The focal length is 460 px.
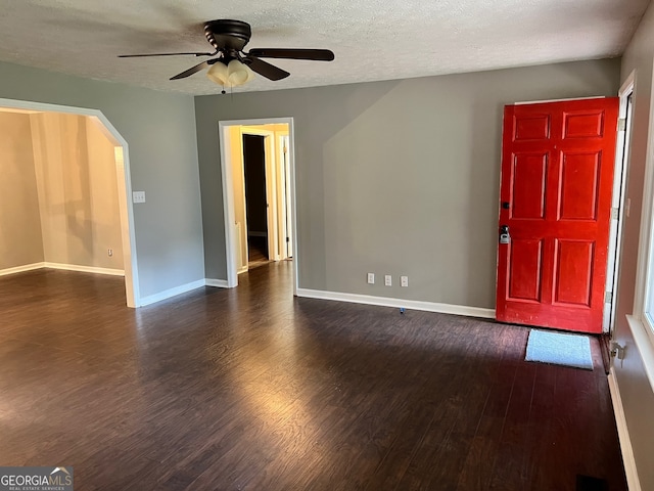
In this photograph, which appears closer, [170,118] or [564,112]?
[564,112]

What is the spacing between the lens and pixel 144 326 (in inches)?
177

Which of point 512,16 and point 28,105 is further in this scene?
point 28,105

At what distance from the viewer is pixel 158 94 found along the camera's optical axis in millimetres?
5262

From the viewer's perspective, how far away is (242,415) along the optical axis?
2820mm

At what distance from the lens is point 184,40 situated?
3209 millimetres

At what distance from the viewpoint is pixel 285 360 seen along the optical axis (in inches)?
143

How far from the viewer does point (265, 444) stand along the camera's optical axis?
8.26ft

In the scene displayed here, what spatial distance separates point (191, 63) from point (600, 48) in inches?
128

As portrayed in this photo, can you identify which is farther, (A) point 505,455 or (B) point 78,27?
(B) point 78,27

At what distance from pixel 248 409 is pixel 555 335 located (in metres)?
2.79

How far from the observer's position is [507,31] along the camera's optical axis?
10.0ft

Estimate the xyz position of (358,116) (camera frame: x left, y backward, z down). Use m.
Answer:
(-0.33, -4.86, -1.37)

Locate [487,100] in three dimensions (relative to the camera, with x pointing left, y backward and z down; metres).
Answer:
(-1.50, -4.29, -1.35)

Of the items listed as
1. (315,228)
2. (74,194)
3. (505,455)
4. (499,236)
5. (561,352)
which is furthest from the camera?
(74,194)

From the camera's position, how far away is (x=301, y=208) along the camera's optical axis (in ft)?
17.5

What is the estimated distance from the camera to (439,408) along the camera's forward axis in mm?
2867

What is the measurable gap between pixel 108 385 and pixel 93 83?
2.99 meters

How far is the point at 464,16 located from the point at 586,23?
82 centimetres

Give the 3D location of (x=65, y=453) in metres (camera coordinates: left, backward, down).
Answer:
(1.40, -2.46, 1.11)

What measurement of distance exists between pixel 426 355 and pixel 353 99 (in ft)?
9.01

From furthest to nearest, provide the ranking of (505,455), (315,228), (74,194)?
(74,194)
(315,228)
(505,455)

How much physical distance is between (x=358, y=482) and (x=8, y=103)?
13.1ft
